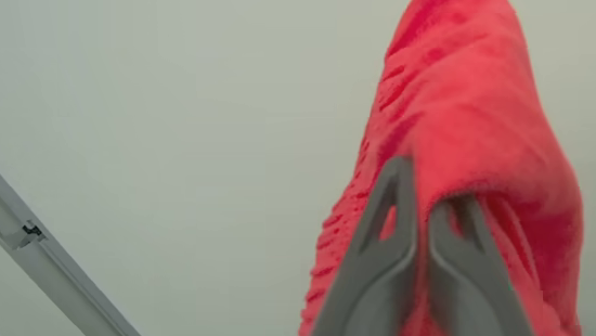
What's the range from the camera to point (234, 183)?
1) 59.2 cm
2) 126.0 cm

1)

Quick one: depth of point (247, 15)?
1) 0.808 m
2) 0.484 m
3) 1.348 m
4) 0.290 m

2)

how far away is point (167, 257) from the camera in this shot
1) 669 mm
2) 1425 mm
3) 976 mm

1)

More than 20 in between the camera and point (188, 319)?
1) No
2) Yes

2)

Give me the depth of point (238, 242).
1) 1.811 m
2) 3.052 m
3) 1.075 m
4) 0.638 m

4)

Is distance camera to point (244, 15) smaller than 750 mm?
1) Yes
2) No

1)

